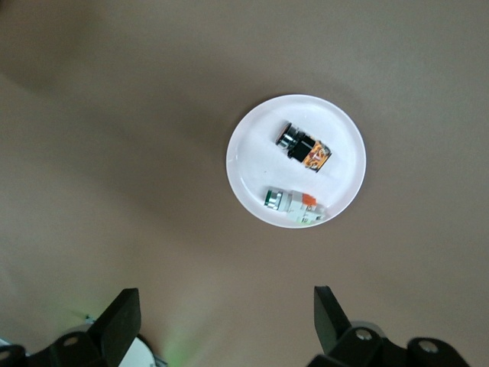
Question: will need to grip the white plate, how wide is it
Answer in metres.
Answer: Around 0.186 metres

